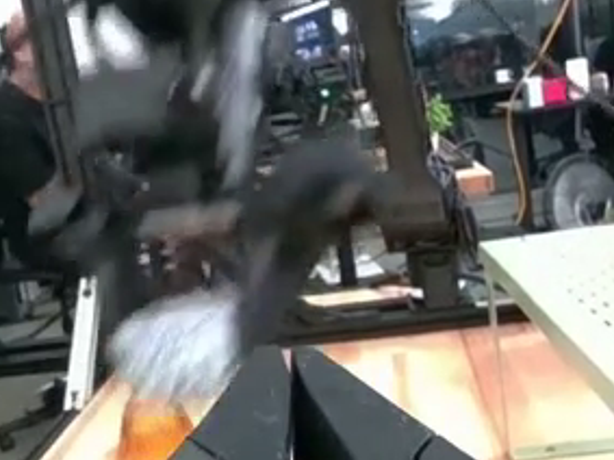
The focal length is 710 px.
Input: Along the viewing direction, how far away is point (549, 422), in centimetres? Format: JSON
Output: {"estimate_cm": 51.3}
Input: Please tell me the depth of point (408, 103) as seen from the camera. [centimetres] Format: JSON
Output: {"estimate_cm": 68.6}
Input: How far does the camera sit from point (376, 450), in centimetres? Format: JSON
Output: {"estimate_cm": 7.3}
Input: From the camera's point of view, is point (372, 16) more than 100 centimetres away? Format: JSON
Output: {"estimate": false}
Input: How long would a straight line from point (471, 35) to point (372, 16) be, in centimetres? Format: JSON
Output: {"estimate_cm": 327.4}
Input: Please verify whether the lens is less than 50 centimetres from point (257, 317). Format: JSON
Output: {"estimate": true}
